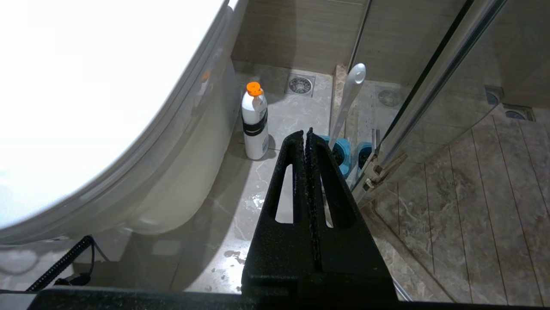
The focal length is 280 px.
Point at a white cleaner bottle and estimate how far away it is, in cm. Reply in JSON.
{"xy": [255, 103], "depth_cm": 59.6}
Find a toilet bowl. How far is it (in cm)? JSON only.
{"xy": [119, 88], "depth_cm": 34.2}
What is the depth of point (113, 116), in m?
0.323
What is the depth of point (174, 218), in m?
0.642
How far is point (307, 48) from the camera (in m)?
0.882
